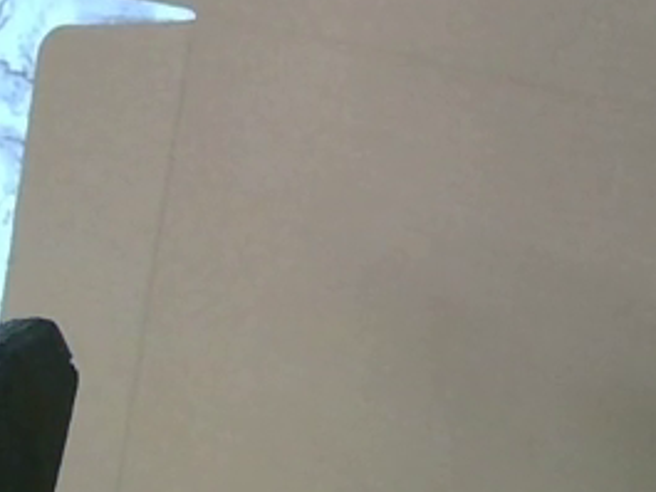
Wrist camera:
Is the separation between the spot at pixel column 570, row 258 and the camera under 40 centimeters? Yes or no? yes
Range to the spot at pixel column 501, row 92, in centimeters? 24.7
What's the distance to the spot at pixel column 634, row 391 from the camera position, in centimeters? 22.9
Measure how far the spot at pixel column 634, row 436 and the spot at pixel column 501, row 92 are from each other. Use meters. 0.083
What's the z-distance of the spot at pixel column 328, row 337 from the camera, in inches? 11.4
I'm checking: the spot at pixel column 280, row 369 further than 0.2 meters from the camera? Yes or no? yes
